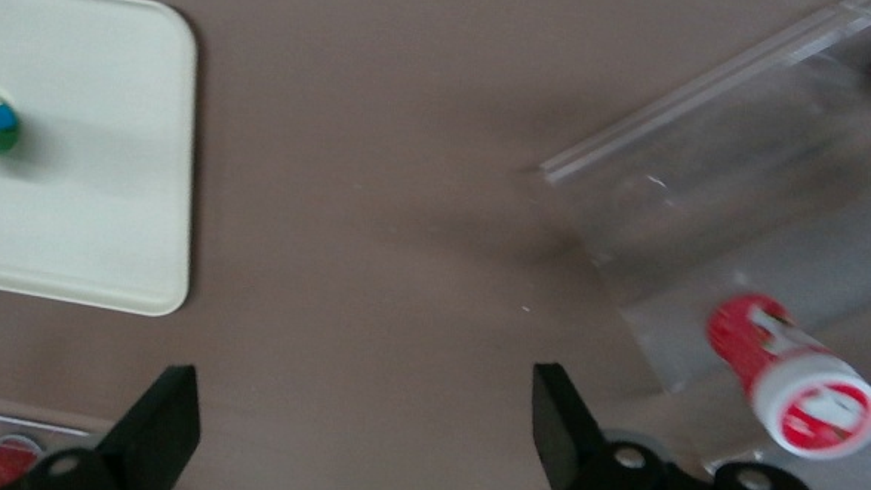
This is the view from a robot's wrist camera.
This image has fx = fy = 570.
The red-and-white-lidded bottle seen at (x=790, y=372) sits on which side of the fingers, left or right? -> Right.
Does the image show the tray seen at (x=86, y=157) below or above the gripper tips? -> The tray seen at (x=86, y=157) appears above the gripper tips in the image.
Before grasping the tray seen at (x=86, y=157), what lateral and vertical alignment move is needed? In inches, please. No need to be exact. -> Left: 10 inches, up: 1 inch.
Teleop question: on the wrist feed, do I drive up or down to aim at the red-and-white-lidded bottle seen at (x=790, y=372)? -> Down.
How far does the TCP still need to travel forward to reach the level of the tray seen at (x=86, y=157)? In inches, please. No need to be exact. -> Approximately 12 inches.
